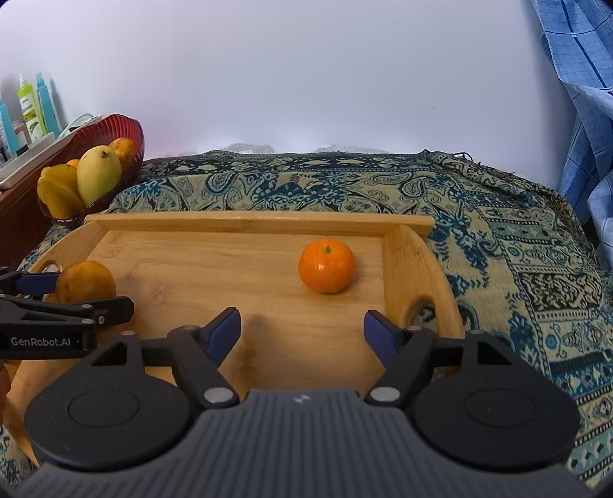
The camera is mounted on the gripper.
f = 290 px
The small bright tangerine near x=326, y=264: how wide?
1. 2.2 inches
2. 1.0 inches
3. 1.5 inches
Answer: 3.
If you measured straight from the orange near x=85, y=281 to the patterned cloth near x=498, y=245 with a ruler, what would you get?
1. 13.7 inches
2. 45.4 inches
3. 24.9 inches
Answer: 1.
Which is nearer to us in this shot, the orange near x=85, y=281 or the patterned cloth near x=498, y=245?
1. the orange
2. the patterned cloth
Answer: 1.
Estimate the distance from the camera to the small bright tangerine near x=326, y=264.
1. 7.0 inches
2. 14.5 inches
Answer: 1.
